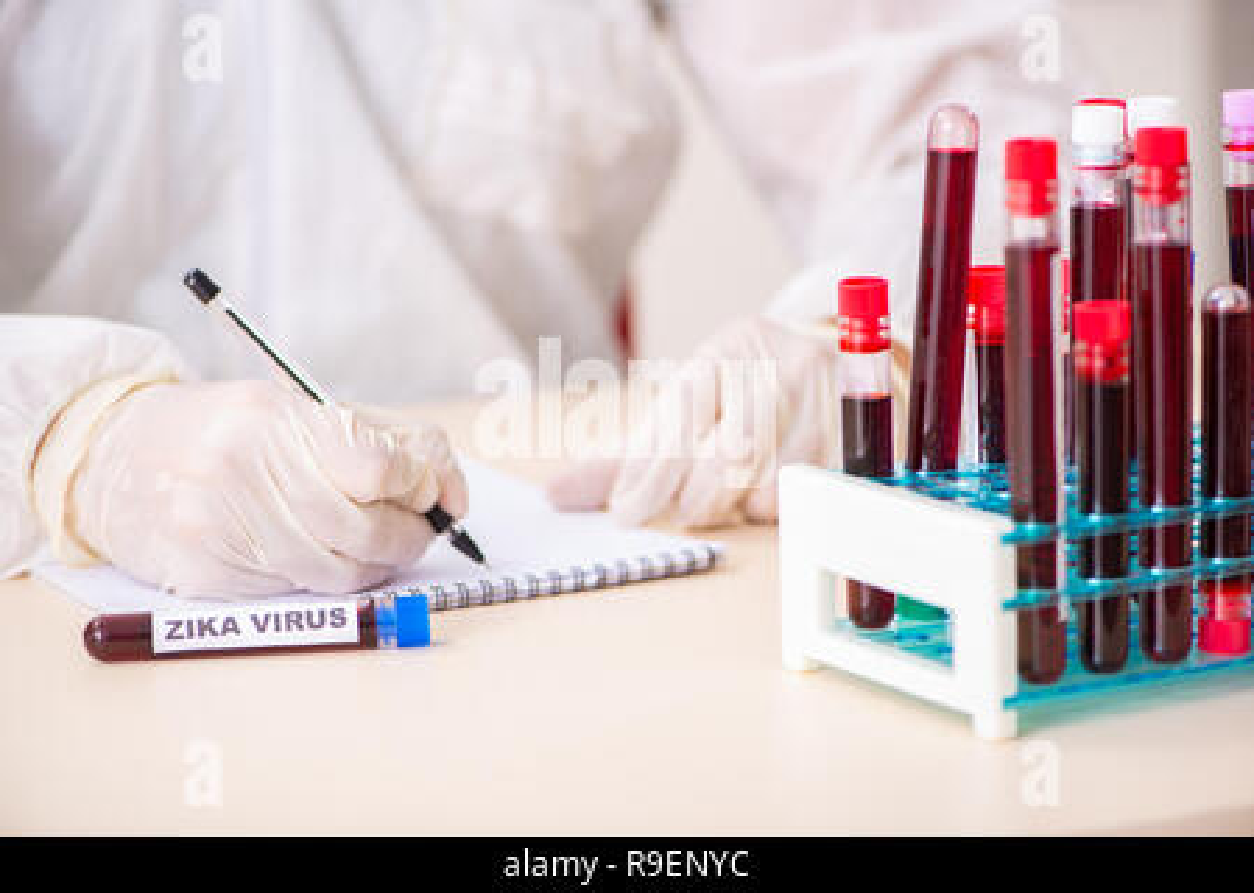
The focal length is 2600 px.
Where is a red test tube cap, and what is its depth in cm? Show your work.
Position in the image: (1031, 174)
Edge pixels: (1031, 138), (1031, 216)
Size in the image = 216 - 138 = 78 px
True size ≈ 2.2 cm
Depth = focal length · true size / size in the image = 2600 · 2.2 / 78 = 73.3 cm
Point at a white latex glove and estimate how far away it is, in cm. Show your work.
Position in the image: (258, 492)
Edge pixels: (74, 484), (465, 498)
Size in the image = √((465 - 74)² + (498 - 484)²) = 391 px
True size ≈ 13.2 cm
Depth = focal length · true size / size in the image = 2600 · 13.2 / 391 = 87.8 cm
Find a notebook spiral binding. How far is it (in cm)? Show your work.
Position in the image: (565, 579)
Edge pixels: (386, 593), (719, 556)
Size in the image = √((719 - 386)² + (593 - 556)²) = 335 px
True size ≈ 11.7 cm
Depth = focal length · true size / size in the image = 2600 · 11.7 / 335 = 90.8 cm
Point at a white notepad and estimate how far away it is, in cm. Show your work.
Position in the image: (456, 579)
Edge pixels: (43, 579), (719, 545)
Size in the image = √((719 - 43)² + (579 - 545)²) = 677 px
True size ≈ 24.3 cm
Depth = focal length · true size / size in the image = 2600 · 24.3 / 677 = 93.3 cm
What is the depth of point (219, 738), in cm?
76.6
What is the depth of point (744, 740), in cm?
75.6
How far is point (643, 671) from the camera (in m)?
0.816
